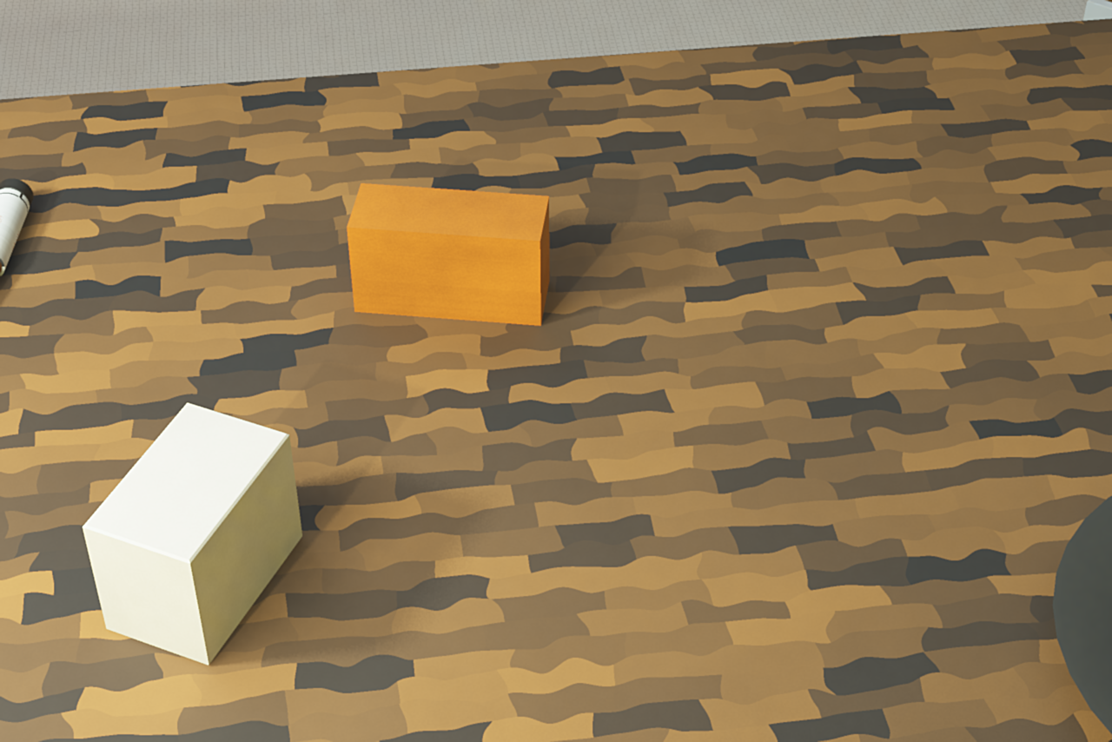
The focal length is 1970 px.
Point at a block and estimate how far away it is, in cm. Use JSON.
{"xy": [449, 254], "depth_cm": 82.2}
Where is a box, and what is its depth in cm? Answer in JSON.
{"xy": [195, 533], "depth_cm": 67.7}
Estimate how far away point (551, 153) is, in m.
0.94
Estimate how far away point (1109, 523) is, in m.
0.74
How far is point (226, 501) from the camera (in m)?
0.69
